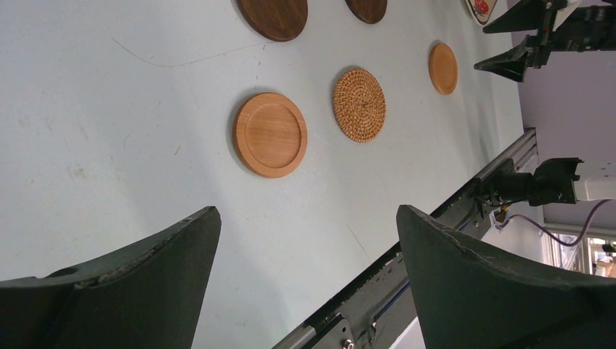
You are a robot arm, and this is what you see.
Prompt: Pick the nearer of point (296, 161) and point (437, 287). Reply in plain English.
Response: In the comparison between point (296, 161) and point (437, 287), the closer to the camera is point (437, 287).

Prompt: Let me check the distance from point (94, 228) to point (120, 153). Report lengths in cm. Reply in plain English.
Response: The distance from point (94, 228) to point (120, 153) is 6.0 cm.

Prompt: Say the depth of point (94, 228). Report lengths in cm. Reply in plain English.
Response: Point (94, 228) is at a depth of 23.7 cm.

Prompt: Distance of point (120, 153) from the lens? Report lengths in cm. Reply in plain English.
Response: The distance from the camera to point (120, 153) comes out to 24.8 cm.

Prompt: does point (88, 277) exceed 3.2 cm in distance from the camera
Response: Yes.

Prompt: how far away is point (14, 207) from the camera in this shot
Report lengths in cm. Reply in plain English.
Response: Point (14, 207) lies at roughly 20.9 cm from the camera.

Prompt: Is point (590, 168) less than 110 cm from the camera?
Response: Yes.

Prompt: Work out how far point (296, 161) is from point (88, 277). Report lengths in cm. Reply in plain English.
Response: The actual distance between point (296, 161) and point (88, 277) is close to 28.6 cm.

